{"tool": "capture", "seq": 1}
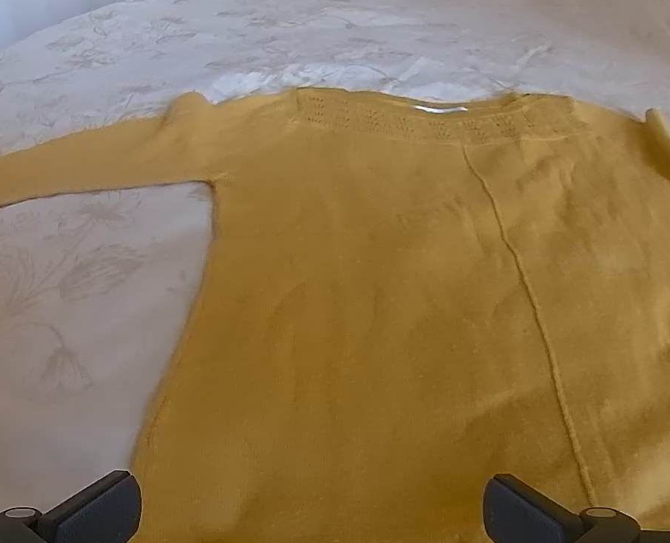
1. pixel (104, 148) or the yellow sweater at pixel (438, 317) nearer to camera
the yellow sweater at pixel (438, 317)
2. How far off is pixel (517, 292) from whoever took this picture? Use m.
around 0.301 m
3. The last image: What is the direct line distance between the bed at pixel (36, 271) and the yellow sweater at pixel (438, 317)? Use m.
around 0.252 m
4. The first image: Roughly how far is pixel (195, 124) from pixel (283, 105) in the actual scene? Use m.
around 0.083 m
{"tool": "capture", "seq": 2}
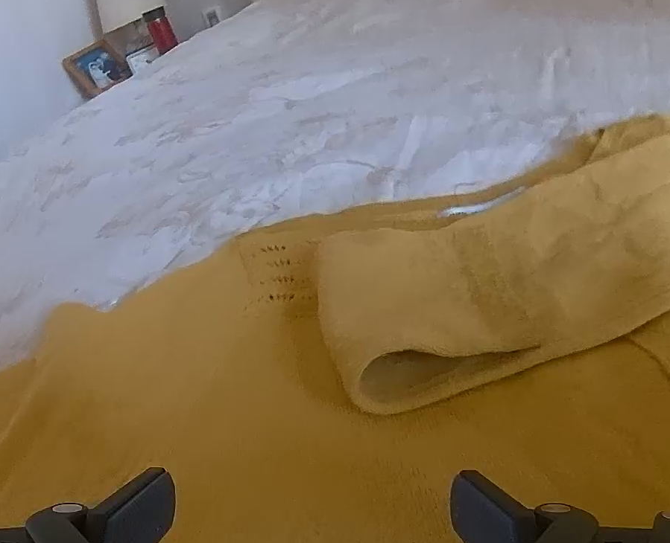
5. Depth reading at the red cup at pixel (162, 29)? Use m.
around 1.184 m
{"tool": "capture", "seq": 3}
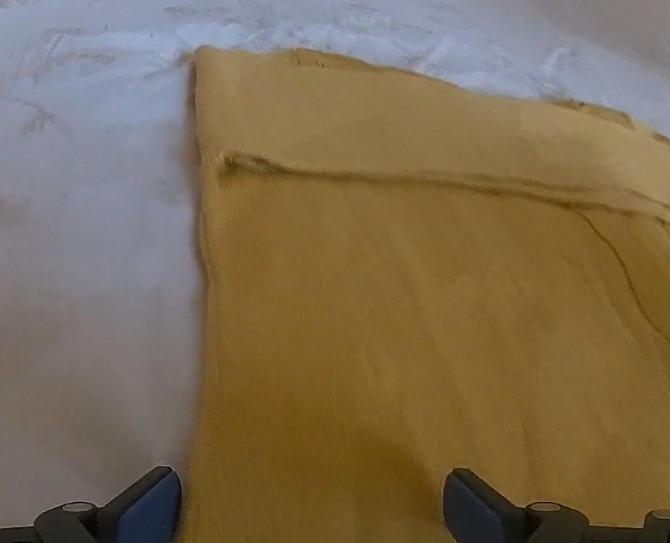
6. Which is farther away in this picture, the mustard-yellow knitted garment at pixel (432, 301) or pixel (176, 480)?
the mustard-yellow knitted garment at pixel (432, 301)
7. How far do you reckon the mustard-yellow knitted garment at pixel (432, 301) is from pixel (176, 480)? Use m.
around 0.112 m
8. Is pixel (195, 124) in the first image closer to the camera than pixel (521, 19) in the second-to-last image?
yes
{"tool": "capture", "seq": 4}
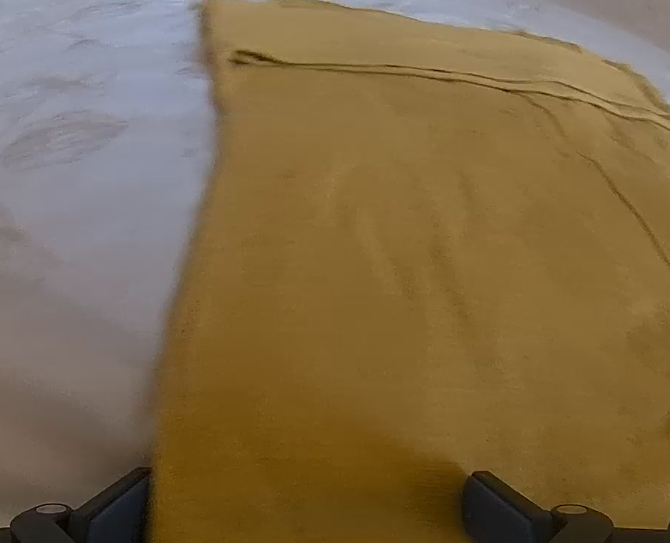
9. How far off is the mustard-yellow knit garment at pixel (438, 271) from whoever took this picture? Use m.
around 0.176 m
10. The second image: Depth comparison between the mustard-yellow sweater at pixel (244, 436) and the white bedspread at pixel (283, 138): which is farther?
the white bedspread
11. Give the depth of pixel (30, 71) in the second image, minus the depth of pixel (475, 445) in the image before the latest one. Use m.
1.064 m
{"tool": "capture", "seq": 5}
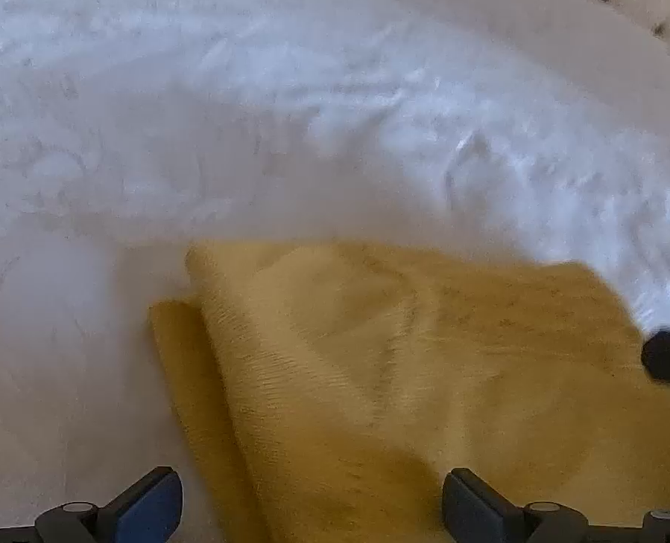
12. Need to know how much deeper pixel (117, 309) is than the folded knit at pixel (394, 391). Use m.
around 0.024 m
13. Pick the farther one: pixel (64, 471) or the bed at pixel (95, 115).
the bed at pixel (95, 115)
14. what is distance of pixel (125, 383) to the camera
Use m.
around 0.155 m
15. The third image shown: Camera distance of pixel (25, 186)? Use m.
around 0.209 m
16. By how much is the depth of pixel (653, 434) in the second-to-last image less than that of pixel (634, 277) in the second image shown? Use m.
0.056 m
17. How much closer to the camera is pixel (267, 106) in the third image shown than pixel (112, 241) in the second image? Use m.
0.055 m
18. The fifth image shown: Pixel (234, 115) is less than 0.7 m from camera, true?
yes
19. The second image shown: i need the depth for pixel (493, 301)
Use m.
around 0.207 m
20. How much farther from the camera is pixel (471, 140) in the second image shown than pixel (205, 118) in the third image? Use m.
0.063 m
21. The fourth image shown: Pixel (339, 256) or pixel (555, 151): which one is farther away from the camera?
pixel (555, 151)
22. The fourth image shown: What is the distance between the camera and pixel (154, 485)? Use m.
around 0.113 m
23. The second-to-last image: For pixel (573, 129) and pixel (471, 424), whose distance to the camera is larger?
pixel (573, 129)
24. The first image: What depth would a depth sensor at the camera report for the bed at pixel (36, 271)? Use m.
around 0.321 m
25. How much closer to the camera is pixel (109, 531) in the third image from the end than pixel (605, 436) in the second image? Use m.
0.058 m
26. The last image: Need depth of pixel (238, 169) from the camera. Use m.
around 0.251 m
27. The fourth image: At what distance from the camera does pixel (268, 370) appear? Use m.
around 0.138 m
